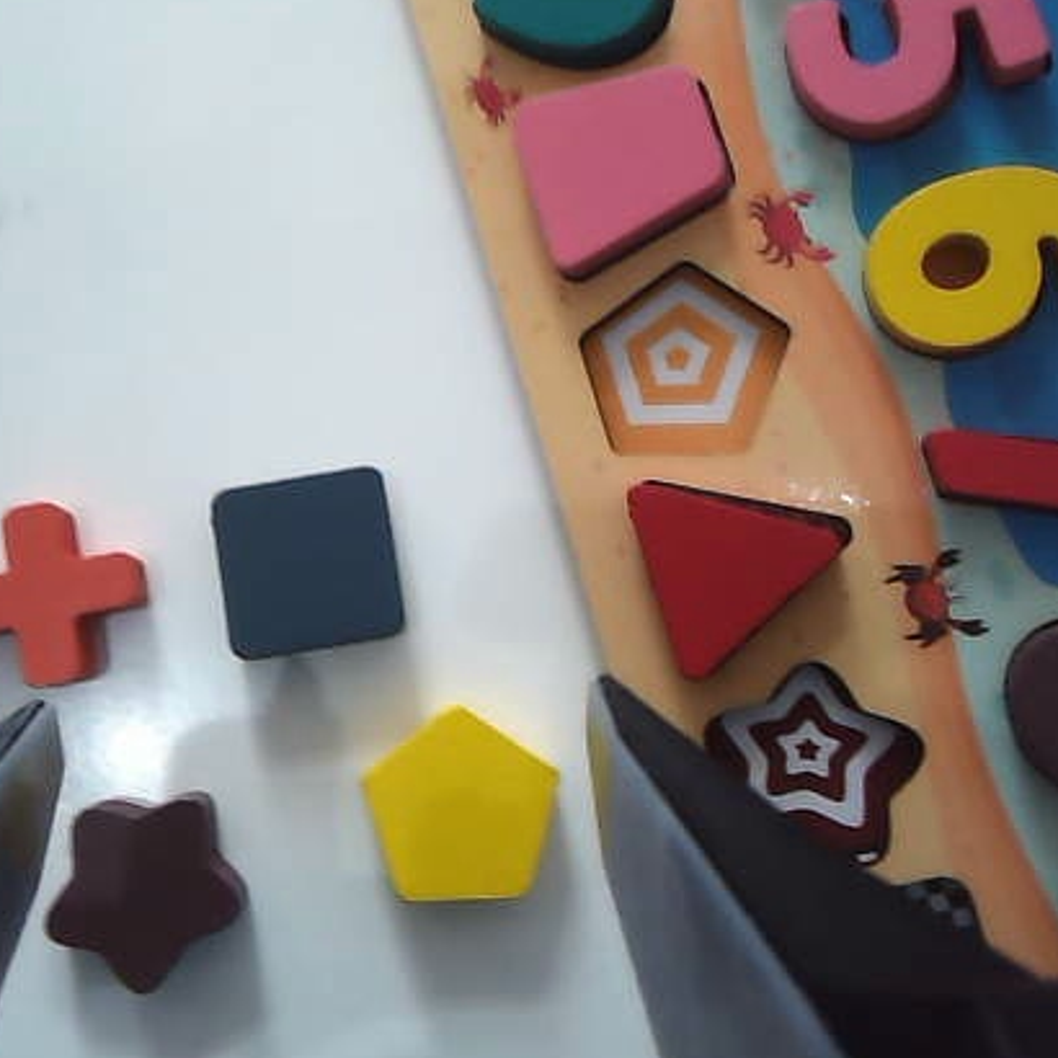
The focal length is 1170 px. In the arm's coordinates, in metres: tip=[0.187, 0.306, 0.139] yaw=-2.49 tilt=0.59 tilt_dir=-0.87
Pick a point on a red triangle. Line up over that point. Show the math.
Red triangle: pixel (726, 558)
Spot straight below the gripper: (335, 717)
Offset right in the image ~ 0.066 m
Offset up in the image ~ 0.032 m
Image right, in the arm's axes = (cos(yaw), sin(yaw)) = (cos(-2.49), sin(-2.49)) = (-0.795, -0.606)
Image up, in the arm's axes = (-sin(yaw), cos(yaw)) = (0.606, -0.795)
Move = offset right * image right + offset up * image up = 0.066 * (-0.795, -0.606) + 0.032 * (0.606, -0.795) = (-0.033, -0.065) m
New position = tip + move = (0.187, 0.306) + (-0.033, -0.065) = (0.154, 0.241) m
Distance to move = sqrt((-0.033)**2 + (-0.065)**2) = 0.073 m
Lined up already (within 0.02 m)? 0.073 >= 0.02, so no
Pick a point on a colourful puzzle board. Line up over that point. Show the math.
Colourful puzzle board: pixel (847, 403)
Spot straight below the gripper: (335, 717)
Offset right in the image ~ 0.085 m
Offset up in the image ~ 0.060 m
Image right, in the arm's axes = (cos(yaw), sin(yaw)) = (cos(-2.49), sin(-2.49)) = (-0.795, -0.606)
Image up, in the arm's axes = (-sin(yaw), cos(yaw)) = (0.606, -0.795)
Move = offset right * image right + offset up * image up = 0.085 * (-0.795, -0.606) + 0.060 * (0.606, -0.795) = (-0.031, -0.099) m
New position = tip + move = (0.187, 0.306) + (-0.031, -0.099) = (0.156, 0.207) m
Distance to move = sqrt((-0.031)**2 + (-0.099)**2) = 0.104 m
Lined up already (within 0.02 m)? 0.104 >= 0.02, so no
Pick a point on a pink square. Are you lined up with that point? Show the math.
Pink square: pixel (623, 156)
Spot straight below the gripper: (335, 717)
Offset right in the image ~ 0.045 m
Offset up in the image ~ 0.103 m
Image right, in the arm's axes = (cos(yaw), sin(yaw)) = (cos(-2.49), sin(-2.49)) = (-0.795, -0.606)
Image up, in the arm's axes = (-sin(yaw), cos(yaw)) = (0.606, -0.795)
Move = offset right * image right + offset up * image up = 0.045 * (-0.795, -0.606) + 0.103 * (0.606, -0.795) = (0.027, -0.109) m
New position = tip + move = (0.187, 0.306) + (0.027, -0.109) = (0.214, 0.197) m
Distance to move = sqrt(0.027**2 + (-0.109)**2) = 0.112 m
Lined up (within 0.02 m)? 0.112 >= 0.02, so no
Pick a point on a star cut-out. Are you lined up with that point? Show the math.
Star cut-out: pixel (153, 886)
Spot straight below the gripper: (335, 717)
Offset right in the image ~ -0.029 m
Offset up in the image ~ -0.032 m
Image right, in the arm's axes = (cos(yaw), sin(yaw)) = (cos(-2.49), sin(-2.49)) = (-0.795, -0.606)
Image up, in the arm's axes = (-sin(yaw), cos(yaw)) = (0.606, -0.795)
Move = offset right * image right + offset up * image up = -0.029 * (-0.795, -0.606) + (-0.032) * (0.606, -0.795) = (0.004, 0.043) m
New position = tip + move = (0.187, 0.306) + (0.004, 0.043) = (0.191, 0.349) m
Distance to move = sqrt(0.004**2 + 0.043**2) = 0.043 m
Lined up (within 0.02 m)? 0.043 >= 0.02, so no
